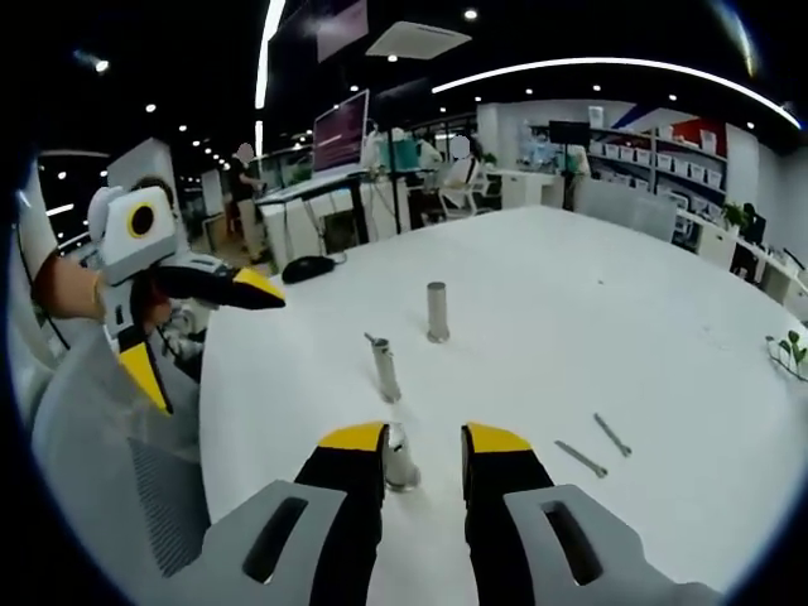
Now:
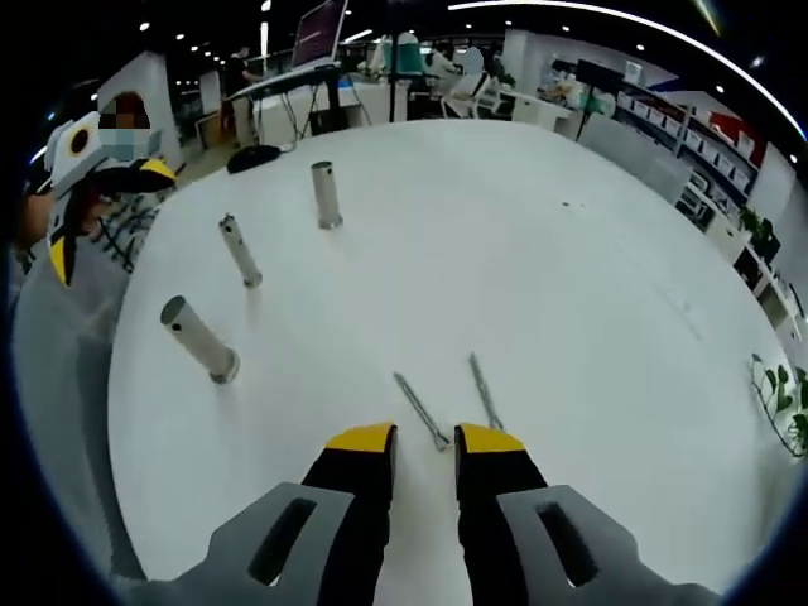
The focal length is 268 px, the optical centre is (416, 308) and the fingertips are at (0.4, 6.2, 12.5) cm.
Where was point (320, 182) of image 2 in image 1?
[434, 301]
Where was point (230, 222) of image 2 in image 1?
[386, 345]
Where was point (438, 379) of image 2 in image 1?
[584, 437]
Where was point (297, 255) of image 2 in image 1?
[423, 368]
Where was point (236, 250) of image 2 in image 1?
[386, 370]
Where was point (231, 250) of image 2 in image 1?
[380, 370]
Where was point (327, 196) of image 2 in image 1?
[440, 313]
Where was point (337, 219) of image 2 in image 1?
[446, 332]
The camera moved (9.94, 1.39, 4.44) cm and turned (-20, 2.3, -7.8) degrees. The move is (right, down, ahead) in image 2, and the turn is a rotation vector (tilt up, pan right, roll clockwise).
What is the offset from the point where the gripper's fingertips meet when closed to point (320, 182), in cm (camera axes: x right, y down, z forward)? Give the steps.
Same point in image 1: (434, 301)
Lens distortion: too large to triangulate
Depth ≈ 20.4 cm
Right of the camera ≈ -8.4 cm
Down from the camera ≈ -10.9 cm
From the fingertips = (right, down, depth) − fingertips = (-8.4, -10.9, 20.4) − (0.4, 6.2, 12.5) = (-8.8, -17.1, 7.9) cm
Between the fingers? no
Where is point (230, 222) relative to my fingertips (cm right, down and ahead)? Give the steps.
Same point in image 1: (386, 345)
Lens distortion: too large to triangulate
Depth ≈ 14.6 cm
Right of the camera ≈ -12.9 cm
Down from the camera ≈ -5.9 cm
From the fingertips = (right, down, depth) − fingertips = (-12.9, -5.9, 14.6) − (0.4, 6.2, 12.5) = (-13.3, -12.1, 2.1) cm
Between the fingers? no
